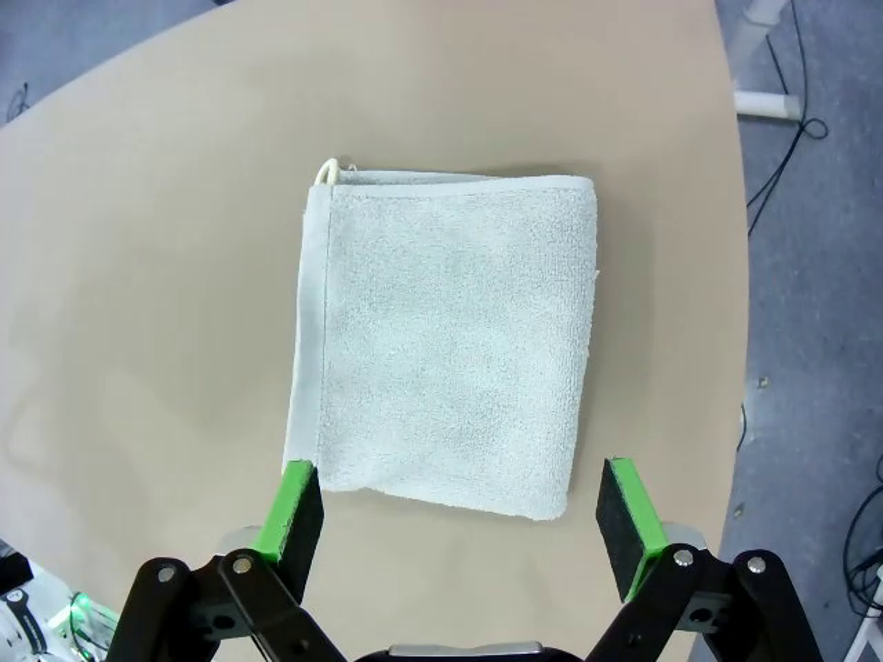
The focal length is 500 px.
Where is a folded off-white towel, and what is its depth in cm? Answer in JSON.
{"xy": [449, 359], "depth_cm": 27.0}
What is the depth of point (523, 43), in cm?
27.1
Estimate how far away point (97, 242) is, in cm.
37.4
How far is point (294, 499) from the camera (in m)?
0.113
